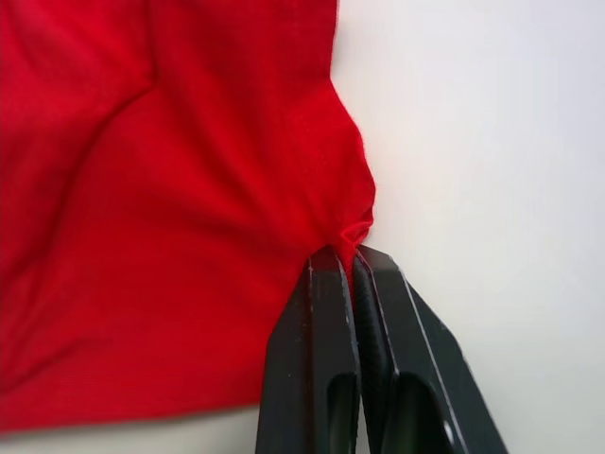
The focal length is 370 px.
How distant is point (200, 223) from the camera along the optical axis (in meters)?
0.104

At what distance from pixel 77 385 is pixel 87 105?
81 millimetres

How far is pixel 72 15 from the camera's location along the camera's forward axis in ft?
0.397

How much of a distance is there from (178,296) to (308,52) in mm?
79

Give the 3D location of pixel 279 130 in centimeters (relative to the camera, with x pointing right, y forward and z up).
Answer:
(-0.6, 10.5, 2.7)

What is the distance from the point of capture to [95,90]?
0.116m

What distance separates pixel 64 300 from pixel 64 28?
0.282ft

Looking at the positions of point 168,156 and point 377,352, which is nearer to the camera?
point 377,352

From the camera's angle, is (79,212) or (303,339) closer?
(303,339)

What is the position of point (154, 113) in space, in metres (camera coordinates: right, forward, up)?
(-0.045, 0.114, 0.034)

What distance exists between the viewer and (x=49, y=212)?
10.6 cm

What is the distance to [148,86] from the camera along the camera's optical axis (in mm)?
117

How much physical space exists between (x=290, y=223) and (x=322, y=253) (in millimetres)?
20

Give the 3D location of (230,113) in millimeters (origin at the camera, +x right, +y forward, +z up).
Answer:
(-21, 108, 33)

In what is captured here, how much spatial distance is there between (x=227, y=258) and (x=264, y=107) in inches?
1.73

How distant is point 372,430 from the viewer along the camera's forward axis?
0.066m

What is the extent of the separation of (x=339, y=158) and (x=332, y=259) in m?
0.036

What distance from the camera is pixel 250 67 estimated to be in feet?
0.346

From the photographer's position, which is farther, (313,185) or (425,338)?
(313,185)

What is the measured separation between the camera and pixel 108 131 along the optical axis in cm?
11.3

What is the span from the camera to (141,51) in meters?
0.119
